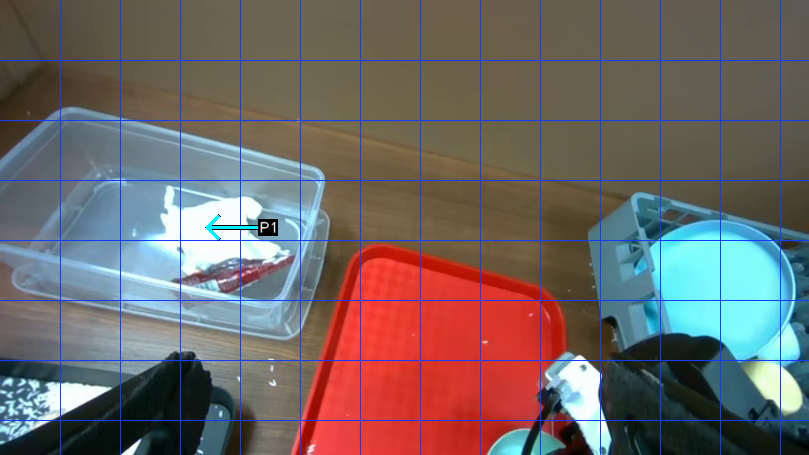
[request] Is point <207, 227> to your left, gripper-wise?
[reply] Yes.
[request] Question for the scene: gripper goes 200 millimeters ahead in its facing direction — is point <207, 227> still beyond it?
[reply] Yes.
